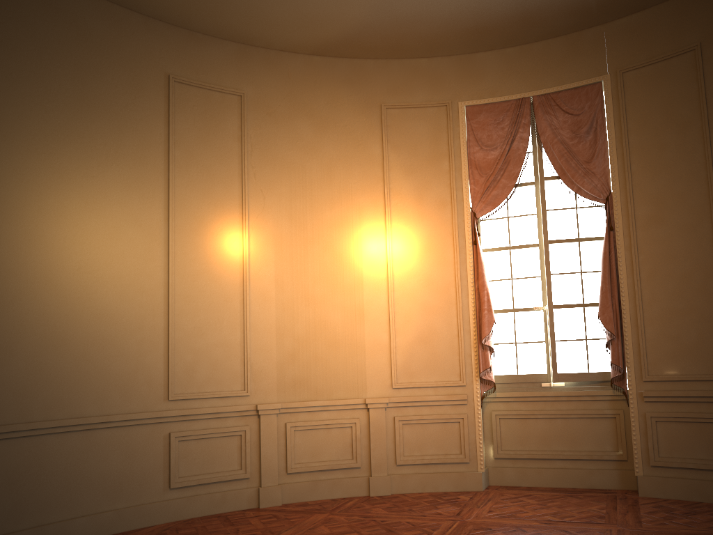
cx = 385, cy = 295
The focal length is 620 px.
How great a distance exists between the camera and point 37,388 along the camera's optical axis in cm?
436

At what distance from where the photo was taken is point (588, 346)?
5.73m

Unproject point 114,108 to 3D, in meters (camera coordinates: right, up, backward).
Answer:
(-2.21, 1.53, -5.04)

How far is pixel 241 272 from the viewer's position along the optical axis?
5586mm

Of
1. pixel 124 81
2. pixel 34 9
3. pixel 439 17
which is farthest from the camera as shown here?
pixel 439 17

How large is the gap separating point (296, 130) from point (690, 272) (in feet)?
12.4

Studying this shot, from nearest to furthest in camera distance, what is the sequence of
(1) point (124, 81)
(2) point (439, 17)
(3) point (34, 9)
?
(3) point (34, 9) < (1) point (124, 81) < (2) point (439, 17)

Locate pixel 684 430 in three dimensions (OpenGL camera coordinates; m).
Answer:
(2.47, -1.11, -5.11)

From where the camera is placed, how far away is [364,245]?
5989 mm

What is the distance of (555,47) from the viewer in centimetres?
594

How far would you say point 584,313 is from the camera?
227 inches

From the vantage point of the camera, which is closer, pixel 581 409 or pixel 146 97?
pixel 146 97

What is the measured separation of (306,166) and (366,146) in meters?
0.65

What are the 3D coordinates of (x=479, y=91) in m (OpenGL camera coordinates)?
(0.94, 2.03, -6.14)

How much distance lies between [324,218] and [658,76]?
3251mm

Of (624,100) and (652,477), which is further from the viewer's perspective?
(624,100)

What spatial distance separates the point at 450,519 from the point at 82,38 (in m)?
4.74

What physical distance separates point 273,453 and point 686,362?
3603 millimetres

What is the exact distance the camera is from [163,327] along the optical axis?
16.8 ft

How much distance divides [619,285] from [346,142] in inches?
114

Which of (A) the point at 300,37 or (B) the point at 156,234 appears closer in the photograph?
(B) the point at 156,234

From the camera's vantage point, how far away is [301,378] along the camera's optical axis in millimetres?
5695

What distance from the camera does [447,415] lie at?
5.82 metres
